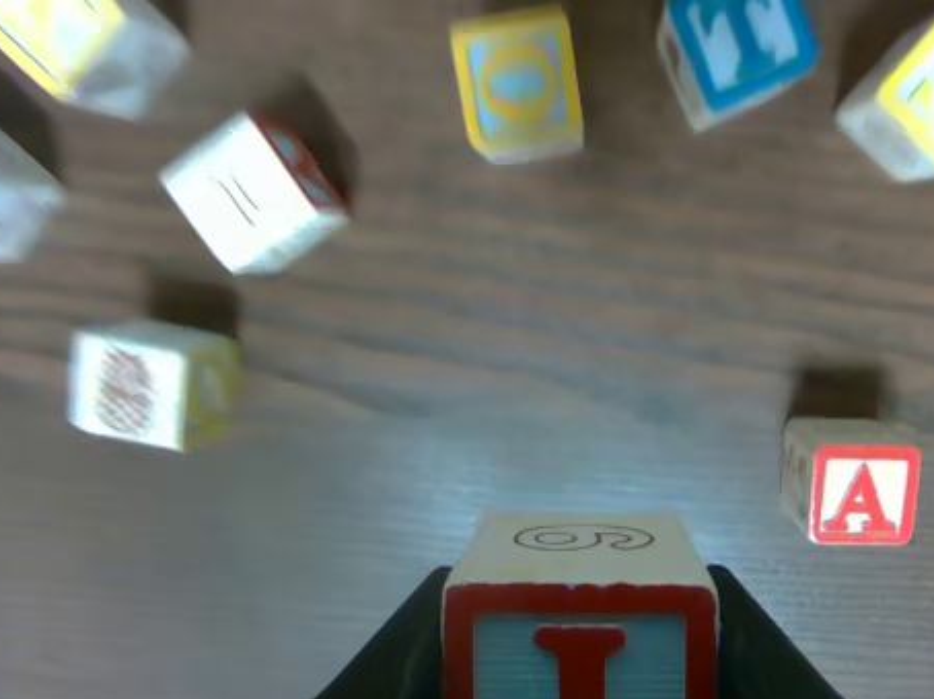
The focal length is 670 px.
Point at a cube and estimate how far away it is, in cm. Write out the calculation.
Location: (513, 52)
Edge pixels: (462, 96), (576, 77)
Apparent span = sqrt((576 - 462)**2 + (96 - 77)**2) = 116 px
True span ~ 2.9 cm
Distance = focal length * true span / apparent span = 670 * 2.9 / 116 = 16.8 cm
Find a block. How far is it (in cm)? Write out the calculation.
Location: (583, 617)
Edge pixels: (443, 627), (716, 627)
Apparent span = 716 - 443 = 273 px
True span ~ 3.0 cm
Distance = focal length * true span / apparent span = 670 * 3.0 / 273 = 7.4 cm
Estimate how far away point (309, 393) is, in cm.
21.7
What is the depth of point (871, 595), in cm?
22.5
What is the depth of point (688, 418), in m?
0.215
